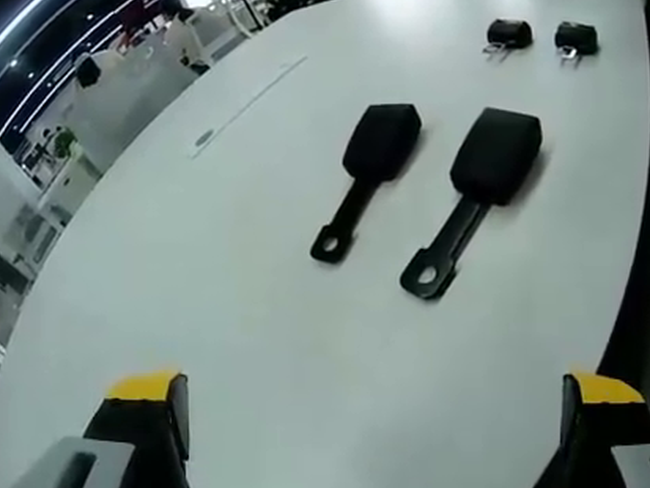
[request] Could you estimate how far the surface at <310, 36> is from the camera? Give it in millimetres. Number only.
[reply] 619
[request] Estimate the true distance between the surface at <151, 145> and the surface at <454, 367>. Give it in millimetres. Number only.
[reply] 759
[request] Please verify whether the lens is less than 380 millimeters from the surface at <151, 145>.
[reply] no
